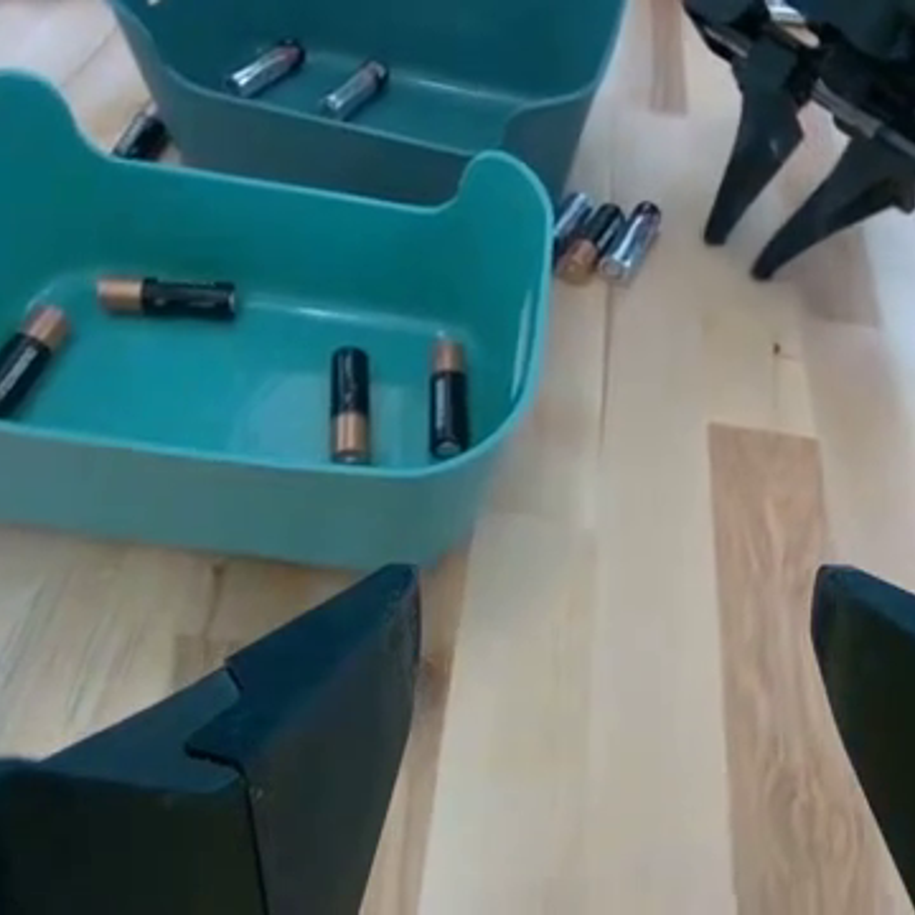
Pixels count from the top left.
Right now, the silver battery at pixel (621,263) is 280 millimeters from the gripper tips.
